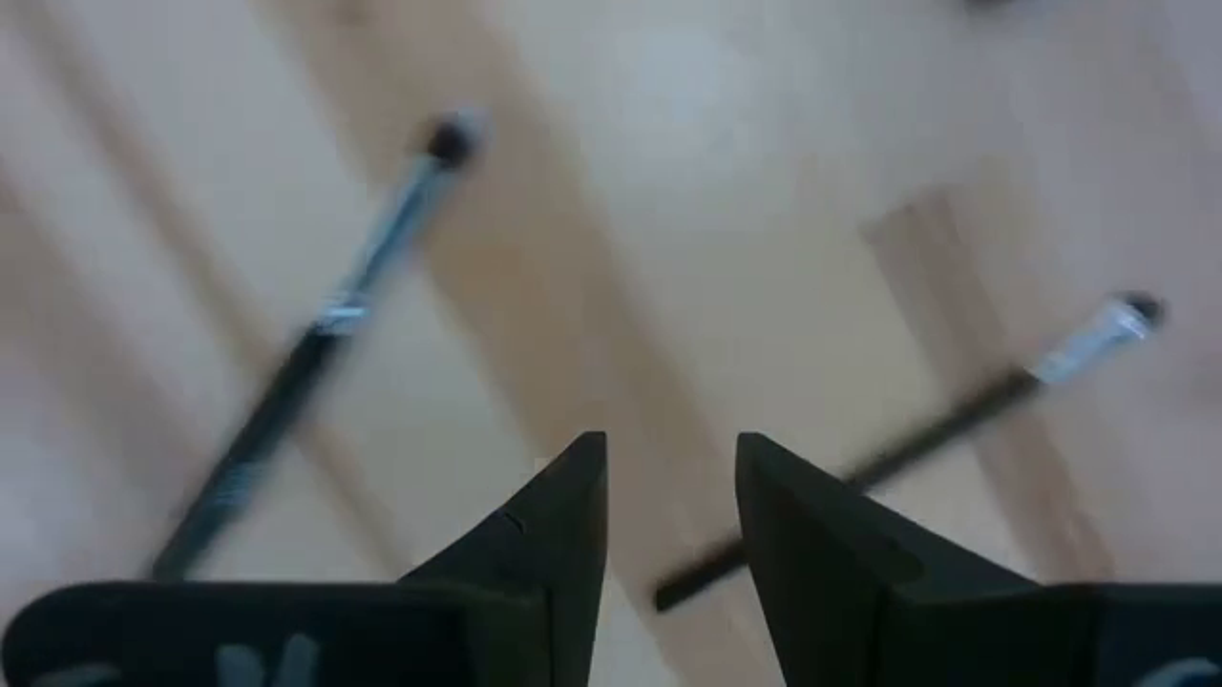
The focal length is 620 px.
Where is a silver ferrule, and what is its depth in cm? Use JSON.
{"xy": [1117, 327], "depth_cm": 15.3}
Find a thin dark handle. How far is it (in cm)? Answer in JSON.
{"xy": [1016, 388], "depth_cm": 15.1}
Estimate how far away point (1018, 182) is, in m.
0.146
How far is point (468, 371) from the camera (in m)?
0.136
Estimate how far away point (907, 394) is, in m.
0.148
